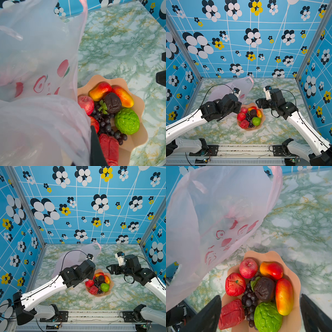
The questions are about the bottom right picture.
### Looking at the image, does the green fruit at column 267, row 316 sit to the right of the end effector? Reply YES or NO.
YES

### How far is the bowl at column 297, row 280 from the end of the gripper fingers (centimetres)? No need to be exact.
17 cm

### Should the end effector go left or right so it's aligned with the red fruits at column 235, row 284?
left

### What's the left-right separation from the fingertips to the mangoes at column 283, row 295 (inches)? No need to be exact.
right: 2 in

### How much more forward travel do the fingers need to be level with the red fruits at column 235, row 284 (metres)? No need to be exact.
0.13 m

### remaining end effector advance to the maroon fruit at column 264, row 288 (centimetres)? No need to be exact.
10 cm

